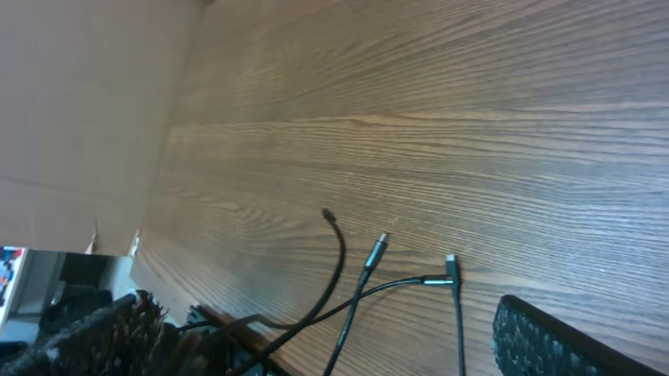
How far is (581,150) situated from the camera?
293 mm

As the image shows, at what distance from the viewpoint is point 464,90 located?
1.250 ft

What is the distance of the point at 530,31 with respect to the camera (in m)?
0.347

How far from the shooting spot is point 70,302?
3.000 m

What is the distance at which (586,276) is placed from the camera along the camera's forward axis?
0.272m

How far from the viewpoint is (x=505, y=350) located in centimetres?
8.9

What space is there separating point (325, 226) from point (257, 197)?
0.577 feet

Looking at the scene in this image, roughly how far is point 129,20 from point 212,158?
474 mm

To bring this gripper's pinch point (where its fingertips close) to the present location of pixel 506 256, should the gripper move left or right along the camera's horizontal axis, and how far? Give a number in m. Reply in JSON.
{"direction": "right", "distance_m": 0.163}

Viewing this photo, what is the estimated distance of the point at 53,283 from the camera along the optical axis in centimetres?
295.8

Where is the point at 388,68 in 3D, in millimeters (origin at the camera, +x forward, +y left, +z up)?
(465, -78, 162)

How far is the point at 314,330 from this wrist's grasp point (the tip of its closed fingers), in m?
0.383

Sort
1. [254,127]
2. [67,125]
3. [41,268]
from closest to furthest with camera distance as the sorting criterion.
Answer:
[254,127]
[67,125]
[41,268]

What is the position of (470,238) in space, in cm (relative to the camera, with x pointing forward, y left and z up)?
(33.9, -14.0, -5.3)

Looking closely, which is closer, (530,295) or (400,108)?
(530,295)

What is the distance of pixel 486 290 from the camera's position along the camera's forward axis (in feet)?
1.045

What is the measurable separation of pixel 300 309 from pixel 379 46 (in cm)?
38.8

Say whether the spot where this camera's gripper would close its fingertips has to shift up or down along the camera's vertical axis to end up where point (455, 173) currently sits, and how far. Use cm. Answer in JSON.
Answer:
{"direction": "up", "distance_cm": 4.8}

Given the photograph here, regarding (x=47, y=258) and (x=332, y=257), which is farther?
(x=47, y=258)

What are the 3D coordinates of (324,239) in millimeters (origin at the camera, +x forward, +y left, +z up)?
(469, 9, -74)

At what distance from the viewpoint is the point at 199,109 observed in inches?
33.53

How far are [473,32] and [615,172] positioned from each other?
215mm

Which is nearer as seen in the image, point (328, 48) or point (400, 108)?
point (400, 108)

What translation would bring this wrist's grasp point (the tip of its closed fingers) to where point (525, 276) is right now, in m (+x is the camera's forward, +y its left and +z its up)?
(0.206, -0.173, -0.046)

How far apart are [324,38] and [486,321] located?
1.595ft

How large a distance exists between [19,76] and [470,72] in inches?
36.16

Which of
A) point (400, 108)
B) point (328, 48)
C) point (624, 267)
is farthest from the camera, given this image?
point (328, 48)
